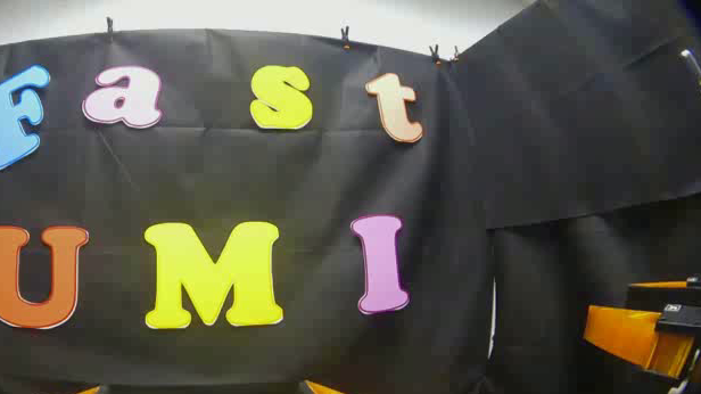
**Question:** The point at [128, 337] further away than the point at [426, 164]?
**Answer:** no

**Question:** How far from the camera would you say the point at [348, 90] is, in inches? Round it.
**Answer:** about 43in

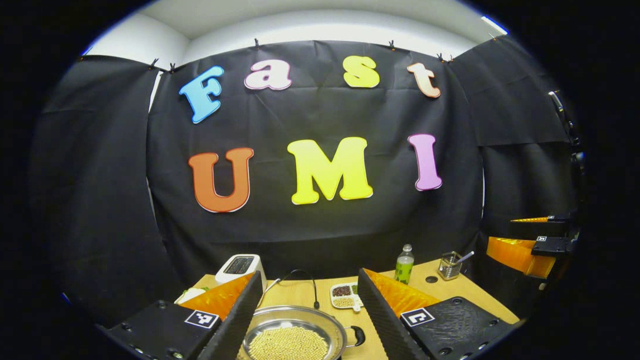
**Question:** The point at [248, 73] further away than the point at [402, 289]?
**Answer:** yes

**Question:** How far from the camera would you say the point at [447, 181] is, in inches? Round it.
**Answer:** about 30in

